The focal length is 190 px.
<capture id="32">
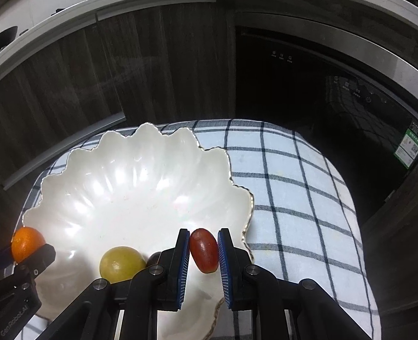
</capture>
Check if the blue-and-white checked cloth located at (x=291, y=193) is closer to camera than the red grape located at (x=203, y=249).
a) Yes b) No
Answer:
b
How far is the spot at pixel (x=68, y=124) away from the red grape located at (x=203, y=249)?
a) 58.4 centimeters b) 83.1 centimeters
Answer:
a
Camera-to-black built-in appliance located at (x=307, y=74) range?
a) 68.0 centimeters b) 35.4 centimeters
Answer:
b
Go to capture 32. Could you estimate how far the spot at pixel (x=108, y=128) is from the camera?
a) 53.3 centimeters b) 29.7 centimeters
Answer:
a
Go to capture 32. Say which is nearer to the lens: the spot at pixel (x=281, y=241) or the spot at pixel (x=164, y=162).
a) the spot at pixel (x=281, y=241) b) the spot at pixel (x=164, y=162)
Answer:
a
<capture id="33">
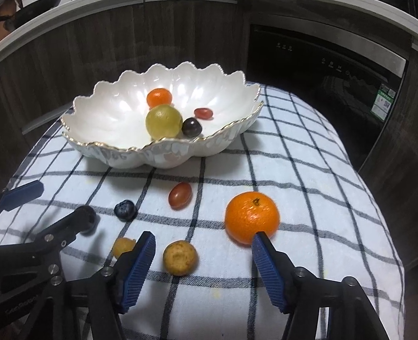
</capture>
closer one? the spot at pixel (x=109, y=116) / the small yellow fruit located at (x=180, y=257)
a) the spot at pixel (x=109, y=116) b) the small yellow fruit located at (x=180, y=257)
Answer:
b
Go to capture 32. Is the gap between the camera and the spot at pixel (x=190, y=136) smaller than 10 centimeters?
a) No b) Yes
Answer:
a
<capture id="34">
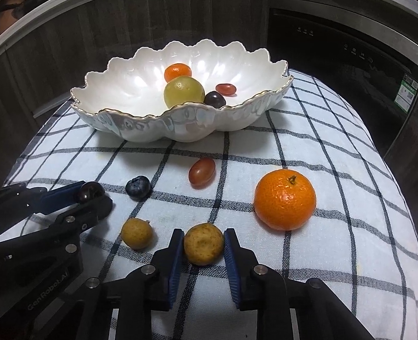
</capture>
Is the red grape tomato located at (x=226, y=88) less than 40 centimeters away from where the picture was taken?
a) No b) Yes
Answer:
b
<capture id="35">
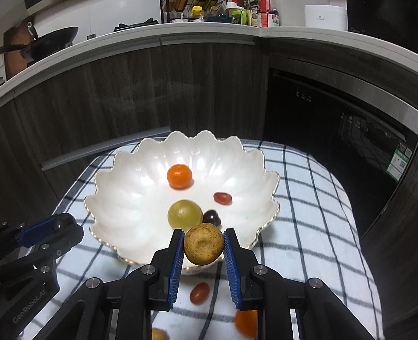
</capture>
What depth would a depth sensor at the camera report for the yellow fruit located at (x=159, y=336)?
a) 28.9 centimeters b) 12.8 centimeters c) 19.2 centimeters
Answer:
b
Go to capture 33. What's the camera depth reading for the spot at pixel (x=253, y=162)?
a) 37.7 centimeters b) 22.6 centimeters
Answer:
b
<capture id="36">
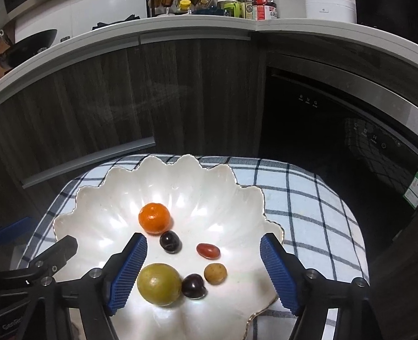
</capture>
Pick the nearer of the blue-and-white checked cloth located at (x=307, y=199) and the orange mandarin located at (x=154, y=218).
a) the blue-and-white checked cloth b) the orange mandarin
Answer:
b
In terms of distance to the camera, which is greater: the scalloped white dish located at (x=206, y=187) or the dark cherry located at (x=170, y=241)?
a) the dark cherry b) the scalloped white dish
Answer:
b
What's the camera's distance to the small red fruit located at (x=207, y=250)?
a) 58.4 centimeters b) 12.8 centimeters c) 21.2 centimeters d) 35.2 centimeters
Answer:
c
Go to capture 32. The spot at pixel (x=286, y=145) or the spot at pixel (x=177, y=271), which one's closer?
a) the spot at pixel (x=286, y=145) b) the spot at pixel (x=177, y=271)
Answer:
b
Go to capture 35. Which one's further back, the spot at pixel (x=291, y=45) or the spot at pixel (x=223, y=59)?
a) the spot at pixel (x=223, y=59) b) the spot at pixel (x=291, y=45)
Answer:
a
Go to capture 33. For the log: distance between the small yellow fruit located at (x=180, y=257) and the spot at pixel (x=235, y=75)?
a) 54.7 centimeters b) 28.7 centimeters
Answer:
b
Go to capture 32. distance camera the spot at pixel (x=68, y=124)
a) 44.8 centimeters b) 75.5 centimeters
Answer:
a
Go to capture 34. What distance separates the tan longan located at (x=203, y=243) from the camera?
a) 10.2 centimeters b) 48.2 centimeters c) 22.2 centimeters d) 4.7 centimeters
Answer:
a
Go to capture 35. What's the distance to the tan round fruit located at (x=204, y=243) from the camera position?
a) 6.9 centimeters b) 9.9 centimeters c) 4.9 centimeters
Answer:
b
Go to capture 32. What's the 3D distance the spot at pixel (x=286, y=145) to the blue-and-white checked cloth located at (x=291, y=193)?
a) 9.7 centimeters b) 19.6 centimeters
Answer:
a
